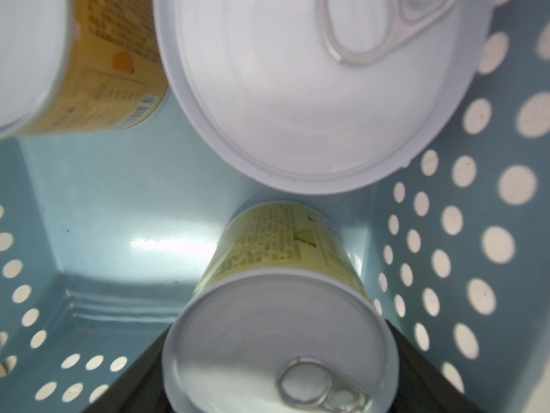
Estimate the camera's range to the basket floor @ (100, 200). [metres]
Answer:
Depth: 0.133 m.
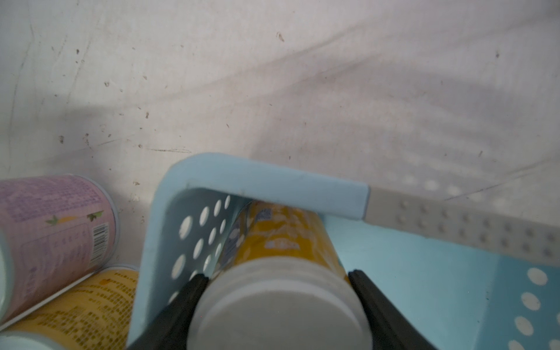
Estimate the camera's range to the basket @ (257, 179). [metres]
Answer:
Depth: 0.061 m.
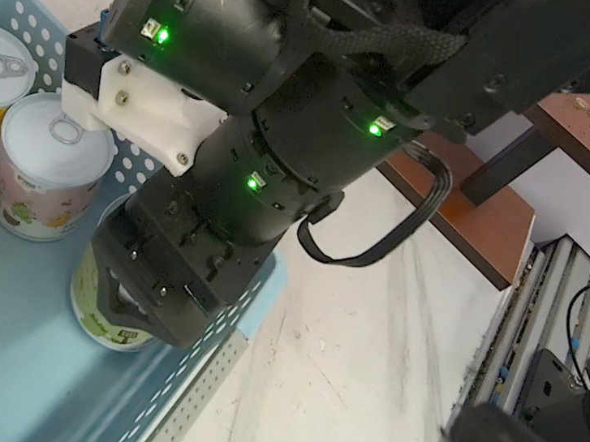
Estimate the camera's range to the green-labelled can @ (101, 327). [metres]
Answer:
Depth: 0.341 m.
